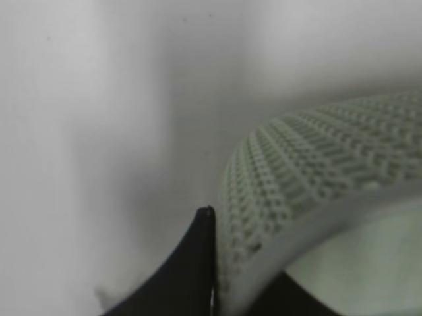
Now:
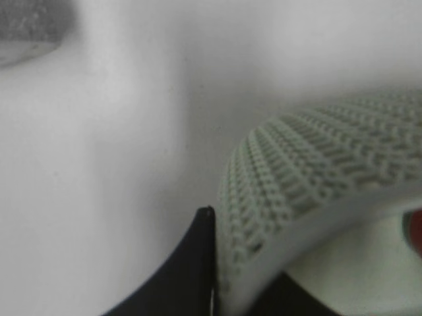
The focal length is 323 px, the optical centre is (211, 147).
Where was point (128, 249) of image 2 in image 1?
[127, 162]
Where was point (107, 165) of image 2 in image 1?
[103, 52]
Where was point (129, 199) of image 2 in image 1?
[130, 99]
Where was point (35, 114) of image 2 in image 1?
out of view
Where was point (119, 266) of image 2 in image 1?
[116, 182]
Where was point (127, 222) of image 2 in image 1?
[127, 129]
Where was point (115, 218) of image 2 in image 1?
[112, 123]
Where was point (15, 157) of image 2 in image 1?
out of view
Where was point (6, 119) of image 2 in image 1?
out of view
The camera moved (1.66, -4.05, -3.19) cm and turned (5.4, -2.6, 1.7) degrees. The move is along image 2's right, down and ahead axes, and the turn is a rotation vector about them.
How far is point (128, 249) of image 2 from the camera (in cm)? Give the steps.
Same point in image 1: (127, 162)
Lens distortion: small
Corrected for the turn = (127, 162) rotated by (-5.4, 2.6, -1.7) degrees = (143, 195)
Parallax in y = 195 - 249 = -54 px
Pixels from centre = 195 - 147 = 48 px
Depth = (focal length × move down - pixels from centre × move ahead) / parallax = (323 × (-4.05) - 48 × (-3.19)) / (-54) = (-1308.15 - (-153.12)) / (-54) = -1155.03 / (-54) = 21.4 cm
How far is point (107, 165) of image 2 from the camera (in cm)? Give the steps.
Same point in image 1: (103, 52)
Lens distortion: small
Corrected for the turn = (103, 52) rotated by (-5.4, 2.6, -1.7) degrees = (119, 88)
Parallax in y = 88 - 165 = -77 px
Pixels from centre = 88 - 147 = -59 px
Depth = (focal length × move down - pixels from centre × move ahead) / parallax = (323 × (-4.05) - (-59) × (-3.19)) / (-77) = (-1308.15 - 188.21) / (-77) = -1496.36 / (-77) = 19.4 cm
